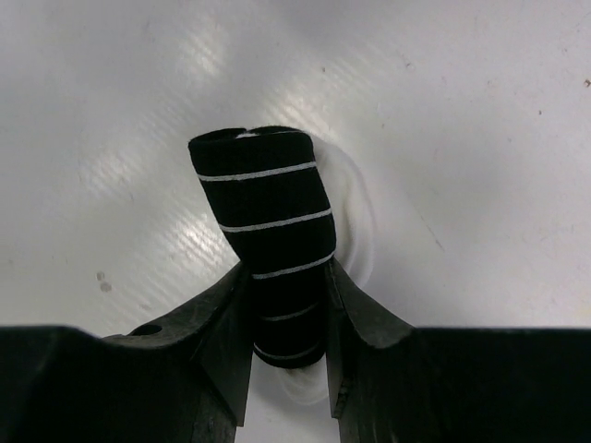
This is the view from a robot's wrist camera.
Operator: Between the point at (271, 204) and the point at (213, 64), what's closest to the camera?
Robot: The point at (271, 204).
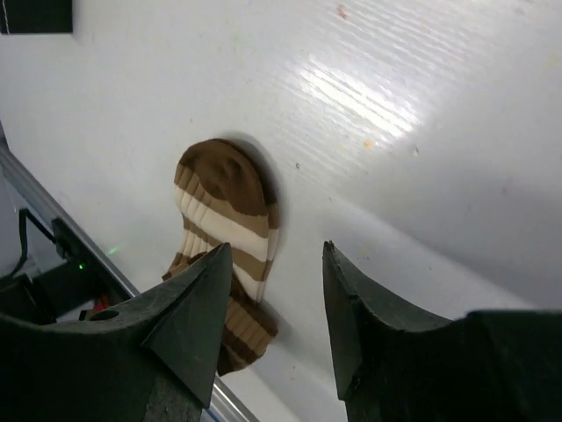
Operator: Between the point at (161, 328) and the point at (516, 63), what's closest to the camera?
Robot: The point at (161, 328).
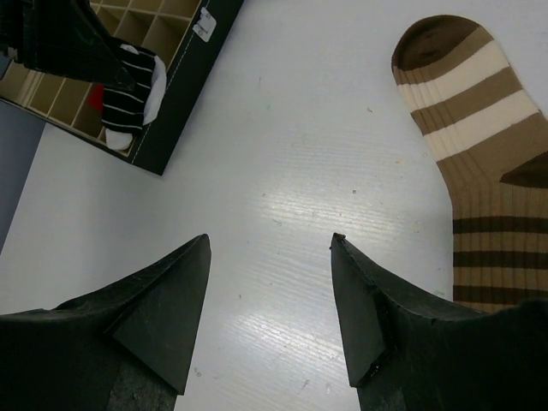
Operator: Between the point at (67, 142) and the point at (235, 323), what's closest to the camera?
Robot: The point at (235, 323).
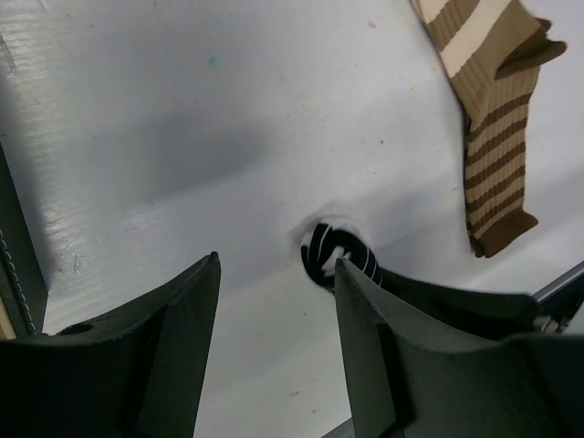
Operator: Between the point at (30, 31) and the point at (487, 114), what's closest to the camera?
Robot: The point at (30, 31).
